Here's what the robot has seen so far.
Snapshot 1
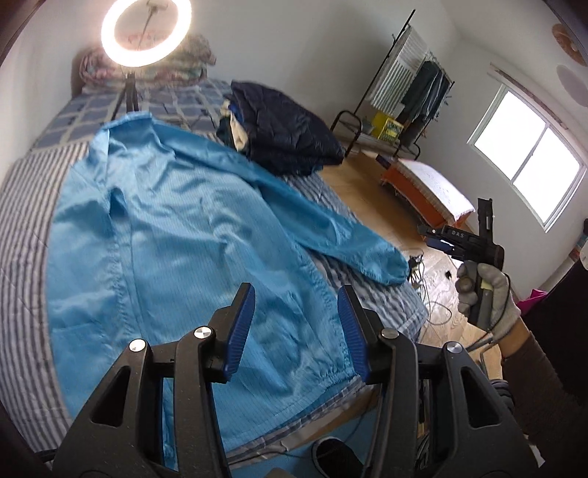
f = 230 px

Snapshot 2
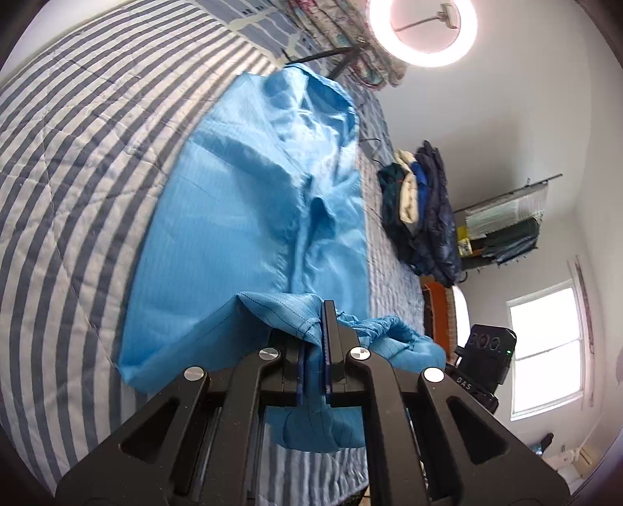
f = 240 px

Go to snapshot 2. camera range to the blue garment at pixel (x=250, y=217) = 24.4 cm
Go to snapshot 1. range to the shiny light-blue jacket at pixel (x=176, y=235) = 34.3 cm
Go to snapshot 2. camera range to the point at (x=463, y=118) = 140.3 cm
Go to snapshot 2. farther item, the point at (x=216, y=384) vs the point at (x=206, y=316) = the point at (x=206, y=316)
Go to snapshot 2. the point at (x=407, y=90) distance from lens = 130.9 cm
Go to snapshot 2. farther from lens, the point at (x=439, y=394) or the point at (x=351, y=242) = the point at (x=351, y=242)
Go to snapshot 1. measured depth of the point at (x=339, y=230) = 52.7 cm
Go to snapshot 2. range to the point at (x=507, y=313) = 254.2 cm
